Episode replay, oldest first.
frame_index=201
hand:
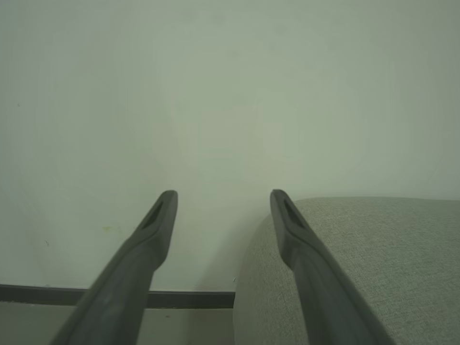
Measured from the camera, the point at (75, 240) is 42.2 cm away.
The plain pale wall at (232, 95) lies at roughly 33.7 cm from the camera.
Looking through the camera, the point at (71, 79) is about 32.3 cm away.
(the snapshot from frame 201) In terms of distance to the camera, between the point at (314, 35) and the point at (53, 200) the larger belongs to the point at (53, 200).
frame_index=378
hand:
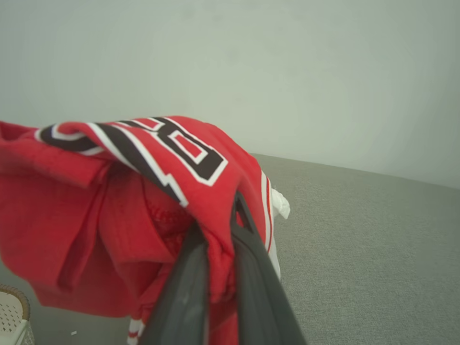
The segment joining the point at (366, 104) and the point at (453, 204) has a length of 33.5 cm.
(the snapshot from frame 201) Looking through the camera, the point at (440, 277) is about 18.1 cm away.
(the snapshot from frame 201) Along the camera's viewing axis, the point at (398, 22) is 30.6 cm out.
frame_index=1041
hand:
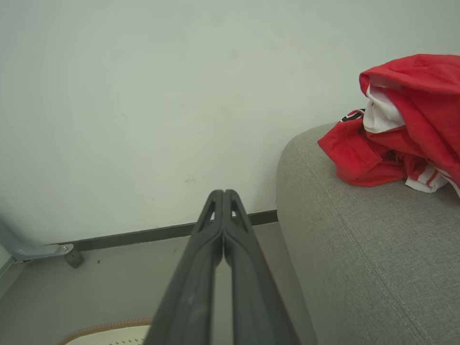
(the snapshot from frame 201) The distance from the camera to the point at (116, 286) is 6.5 cm.
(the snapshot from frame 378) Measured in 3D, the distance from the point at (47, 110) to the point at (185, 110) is 34.3 cm.
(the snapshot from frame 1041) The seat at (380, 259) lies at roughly 23.1 cm from the camera.
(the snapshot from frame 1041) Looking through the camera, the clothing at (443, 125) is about 20.0 cm away.
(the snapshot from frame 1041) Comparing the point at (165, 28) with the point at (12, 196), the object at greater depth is the point at (12, 196).
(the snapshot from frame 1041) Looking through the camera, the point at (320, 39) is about 49.3 cm away.
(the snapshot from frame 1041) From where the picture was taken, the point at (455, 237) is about 21.2 cm away.
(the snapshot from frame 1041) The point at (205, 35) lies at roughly 49.3 cm from the camera.
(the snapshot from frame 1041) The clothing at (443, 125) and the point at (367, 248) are 13.8 cm apart.
